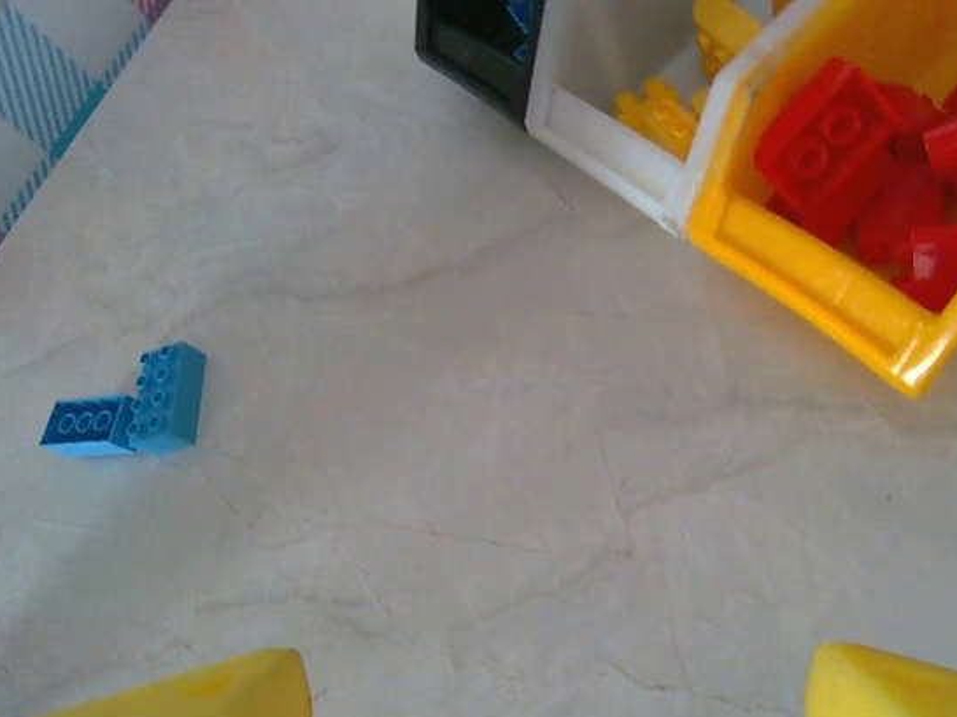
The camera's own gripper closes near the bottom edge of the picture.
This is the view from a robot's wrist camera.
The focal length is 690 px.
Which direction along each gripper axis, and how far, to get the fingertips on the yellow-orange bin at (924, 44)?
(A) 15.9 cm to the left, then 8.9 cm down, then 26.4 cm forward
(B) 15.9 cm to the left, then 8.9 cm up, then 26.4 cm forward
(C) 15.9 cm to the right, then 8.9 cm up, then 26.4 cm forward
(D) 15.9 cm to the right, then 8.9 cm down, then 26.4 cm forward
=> C
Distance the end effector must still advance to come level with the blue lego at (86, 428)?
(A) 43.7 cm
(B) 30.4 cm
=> B
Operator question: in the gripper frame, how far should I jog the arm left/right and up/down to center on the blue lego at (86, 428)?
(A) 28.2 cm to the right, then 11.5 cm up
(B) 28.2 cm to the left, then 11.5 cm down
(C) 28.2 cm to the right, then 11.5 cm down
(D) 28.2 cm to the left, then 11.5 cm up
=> B
